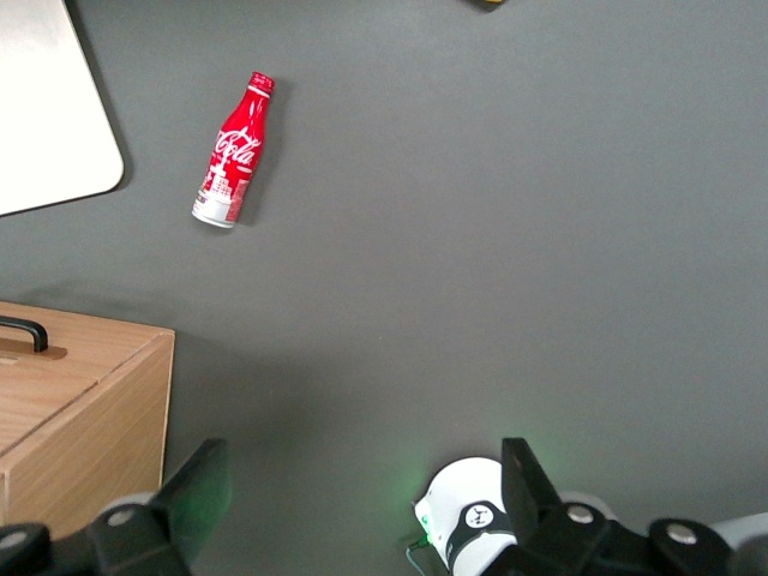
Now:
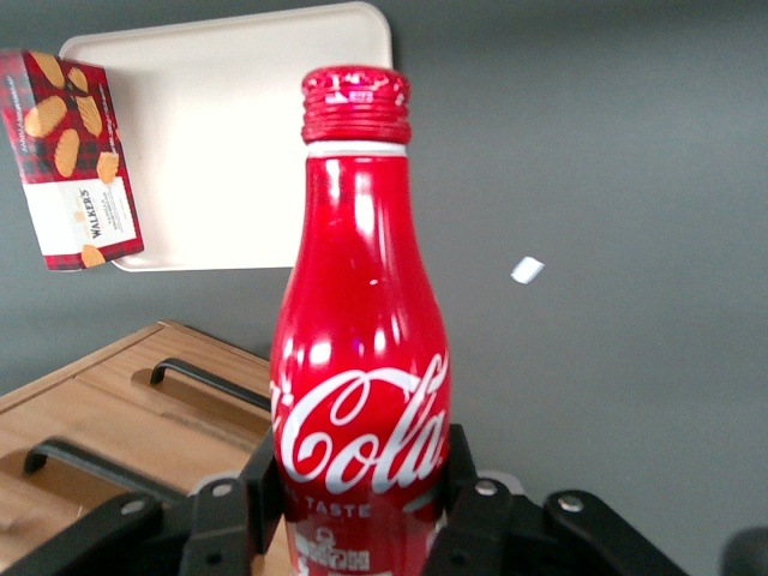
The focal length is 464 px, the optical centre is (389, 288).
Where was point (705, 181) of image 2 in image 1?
[354, 69]
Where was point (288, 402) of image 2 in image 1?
moved
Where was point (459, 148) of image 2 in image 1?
[152, 70]
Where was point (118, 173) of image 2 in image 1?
out of view
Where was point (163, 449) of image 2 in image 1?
out of view
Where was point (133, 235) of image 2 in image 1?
out of view
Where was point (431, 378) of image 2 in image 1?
moved
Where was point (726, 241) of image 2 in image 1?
[385, 115]
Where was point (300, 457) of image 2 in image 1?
moved
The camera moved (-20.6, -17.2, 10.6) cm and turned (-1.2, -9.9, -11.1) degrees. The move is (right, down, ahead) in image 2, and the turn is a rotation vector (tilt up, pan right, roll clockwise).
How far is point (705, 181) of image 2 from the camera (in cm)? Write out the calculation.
In image 1: (354, 69)
Lens distortion: small
Without the rotation = (354, 69) rotated by (1.2, 9.9, 11.1) degrees = (479, 60)
Disparity in x = 479 − 705 = -226 px
Pixels from centre = 479 − 389 = 90 px
Depth = (focal length × move right − pixels from centre × move ahead) / disparity = (464 × (-20.6) − 90 × 10.6) / (-226) = (-9558.4 − 954) / (-226) = -10512.4 / (-226) = 46.5 cm
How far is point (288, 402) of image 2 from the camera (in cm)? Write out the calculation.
In image 1: it moved, so can't triangulate
Estimated depth ≈ 11.3 cm
